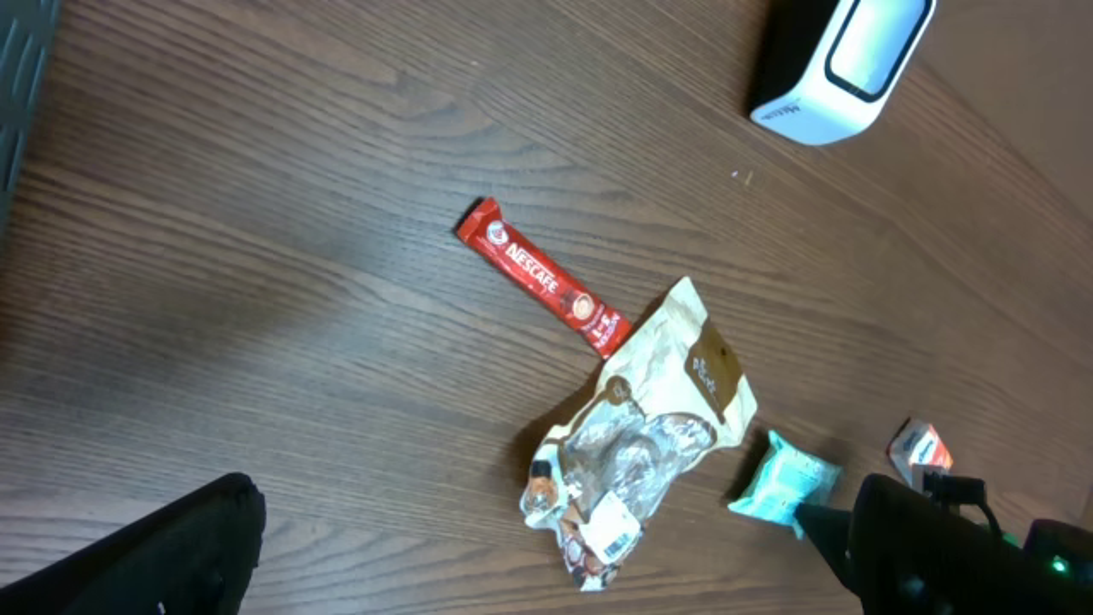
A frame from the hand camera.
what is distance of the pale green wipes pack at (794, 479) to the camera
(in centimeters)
Looks like 51.5 cm.
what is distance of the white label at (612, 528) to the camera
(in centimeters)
Looks like 41.8 cm.
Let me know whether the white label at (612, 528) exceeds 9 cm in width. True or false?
False
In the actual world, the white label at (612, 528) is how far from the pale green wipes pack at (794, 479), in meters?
It's about 0.206 m.
